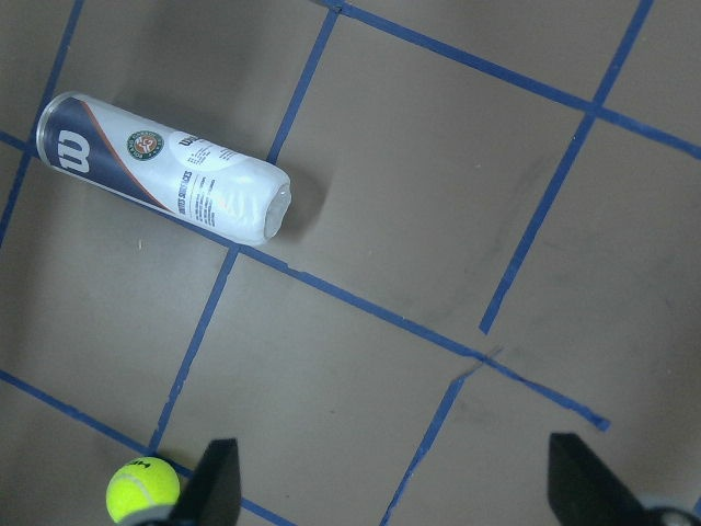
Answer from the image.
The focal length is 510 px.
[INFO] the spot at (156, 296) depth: 497mm
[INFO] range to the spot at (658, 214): 431mm
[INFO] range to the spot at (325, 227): 471mm
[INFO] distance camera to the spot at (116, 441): 511mm
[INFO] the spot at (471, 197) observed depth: 451mm
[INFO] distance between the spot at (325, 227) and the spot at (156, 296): 182mm
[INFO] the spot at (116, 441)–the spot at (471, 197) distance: 421mm
